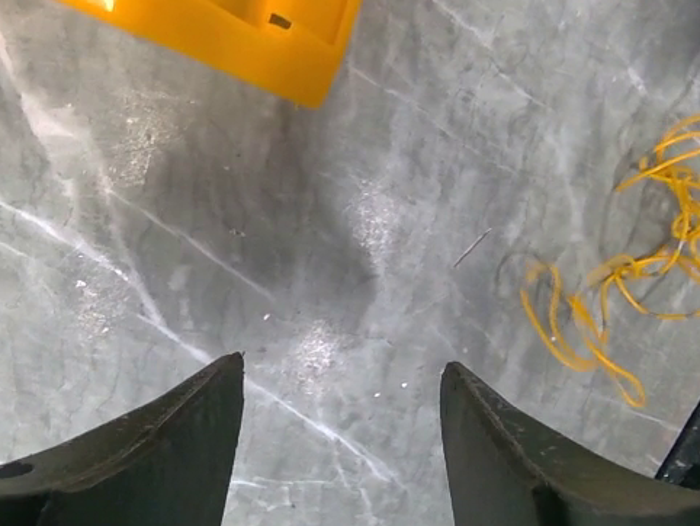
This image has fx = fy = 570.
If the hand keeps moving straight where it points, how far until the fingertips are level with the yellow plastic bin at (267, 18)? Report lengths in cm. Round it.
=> 4 cm
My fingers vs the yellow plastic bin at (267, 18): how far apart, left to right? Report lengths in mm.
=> left: 15 mm
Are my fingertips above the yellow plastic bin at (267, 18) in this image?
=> no
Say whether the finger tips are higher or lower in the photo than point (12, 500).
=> higher
